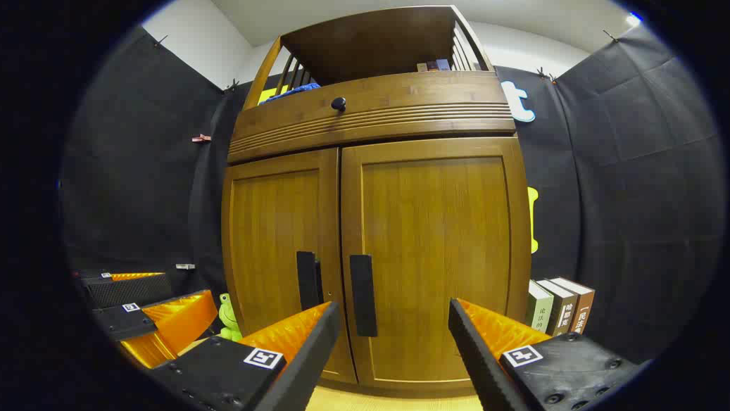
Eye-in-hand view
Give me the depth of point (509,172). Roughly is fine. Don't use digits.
two hundred eighty-one millimetres
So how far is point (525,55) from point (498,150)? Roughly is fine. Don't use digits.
one thousand seven hundred eighty-two millimetres
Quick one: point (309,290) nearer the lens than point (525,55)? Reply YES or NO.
YES
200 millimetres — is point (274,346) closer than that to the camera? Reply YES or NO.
YES
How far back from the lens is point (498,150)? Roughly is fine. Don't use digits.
two hundred eighty-nine millimetres
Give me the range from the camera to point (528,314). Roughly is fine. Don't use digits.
three hundred fifty-one millimetres
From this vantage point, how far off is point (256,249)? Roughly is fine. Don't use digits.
four hundred three millimetres
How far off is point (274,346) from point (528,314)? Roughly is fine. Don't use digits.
five hundred twenty-four millimetres
